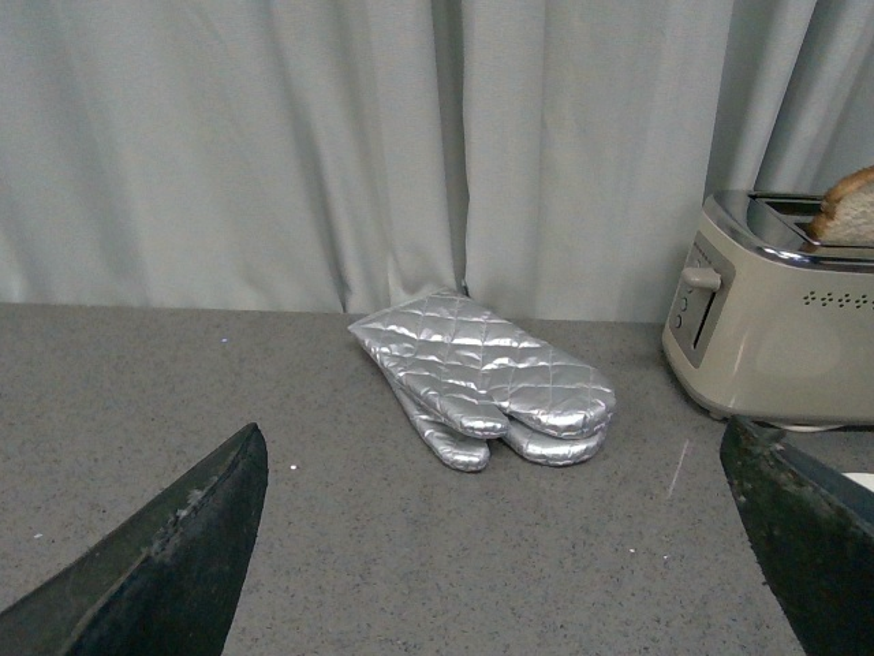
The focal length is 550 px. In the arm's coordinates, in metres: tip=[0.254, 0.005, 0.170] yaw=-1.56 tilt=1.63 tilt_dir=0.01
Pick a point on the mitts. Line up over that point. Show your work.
Mitts: pixel (484, 376)
Spot straight below the gripper: below the image
Error right in the image ≈ 0.046 m
Error up in the image ≈ 0.382 m
Image right, in the arm's axes = (cos(yaw), sin(yaw)) = (cos(-1.56), sin(-1.56)) = (0.011, -1.000)
Image up, in the arm's axes = (-sin(yaw), cos(yaw)) = (1.000, 0.011)
Move = error right × image right + error up × image up = 0.046 × (0.011, -1.000) + 0.382 × (1.000, 0.011) = (0.383, -0.042) m
Goal = tip + move = (0.254, 0.005) + (0.383, -0.042) = (0.637, -0.037) m
Length of the move = √(0.383² + (-0.042)²) = 0.385 m
Lined up already (within 0.02 m)? 0.385 ≥ 0.02, so no
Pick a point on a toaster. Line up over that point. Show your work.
Toaster: pixel (770, 321)
Spot straight below the gripper: below the image
Error right in the image ≈ 0.279 m
Error up in the image ≈ 0.329 m
Image right, in the arm's axes = (cos(yaw), sin(yaw)) = (cos(-1.56), sin(-1.56)) = (0.011, -1.000)
Image up, in the arm's axes = (-sin(yaw), cos(yaw)) = (1.000, 0.011)
Move = error right × image right + error up × image up = 0.279 × (0.011, -1.000) + 0.329 × (1.000, 0.011) = (0.332, -0.275) m
Goal = tip + move = (0.254, 0.005) + (0.332, -0.275) = (0.586, -0.270) m
Length of the move = √(0.332² + (-0.275)²) = 0.431 m
Lined up already (within 0.02 m)? 0.431 ≥ 0.02, so no
